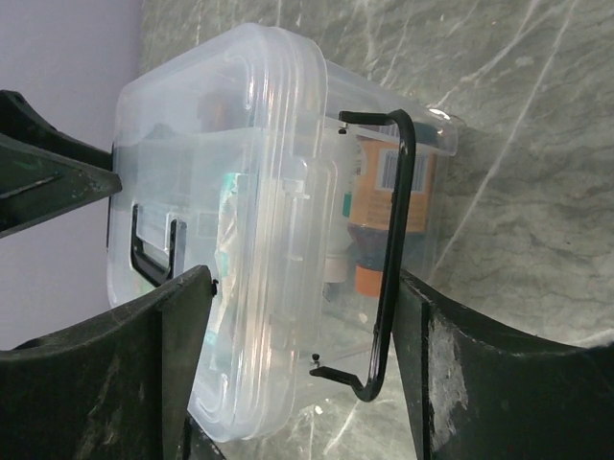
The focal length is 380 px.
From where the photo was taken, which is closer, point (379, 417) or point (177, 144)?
point (177, 144)

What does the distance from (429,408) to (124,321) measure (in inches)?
3.05

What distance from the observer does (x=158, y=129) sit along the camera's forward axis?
20.8 centimetres

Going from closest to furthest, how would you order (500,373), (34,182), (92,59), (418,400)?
(500,373), (418,400), (34,182), (92,59)

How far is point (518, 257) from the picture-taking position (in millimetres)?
190

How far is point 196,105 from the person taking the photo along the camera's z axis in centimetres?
16.9

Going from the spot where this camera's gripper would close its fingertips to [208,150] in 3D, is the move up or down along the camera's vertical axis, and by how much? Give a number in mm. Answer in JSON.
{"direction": "up", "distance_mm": 49}

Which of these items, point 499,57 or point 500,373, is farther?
point 499,57

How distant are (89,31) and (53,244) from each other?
39.3cm

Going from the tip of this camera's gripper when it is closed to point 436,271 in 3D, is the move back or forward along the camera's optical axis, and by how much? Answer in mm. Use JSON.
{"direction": "forward", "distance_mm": 76}

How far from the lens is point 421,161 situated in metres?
0.20

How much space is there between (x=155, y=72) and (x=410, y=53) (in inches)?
6.16

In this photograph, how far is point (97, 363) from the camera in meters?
0.07

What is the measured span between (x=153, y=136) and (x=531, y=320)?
224 millimetres

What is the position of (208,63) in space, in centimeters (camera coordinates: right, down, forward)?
(-4.4, -6.9, 15.7)

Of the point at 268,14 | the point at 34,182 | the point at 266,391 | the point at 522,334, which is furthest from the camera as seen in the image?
the point at 268,14

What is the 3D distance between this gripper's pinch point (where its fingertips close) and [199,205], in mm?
58

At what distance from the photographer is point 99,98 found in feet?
2.29

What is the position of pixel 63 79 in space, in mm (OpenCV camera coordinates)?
(-442, -262, 658)

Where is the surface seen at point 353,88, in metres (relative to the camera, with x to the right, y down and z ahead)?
(0.016, -0.055, 0.149)

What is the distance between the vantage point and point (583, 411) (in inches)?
1.85

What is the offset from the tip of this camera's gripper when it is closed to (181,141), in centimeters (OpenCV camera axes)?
(-6.1, -5.9, 3.3)

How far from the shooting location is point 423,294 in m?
0.11

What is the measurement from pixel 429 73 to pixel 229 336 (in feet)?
0.63

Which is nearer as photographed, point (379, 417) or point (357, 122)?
point (357, 122)

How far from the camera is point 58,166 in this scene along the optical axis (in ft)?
0.80
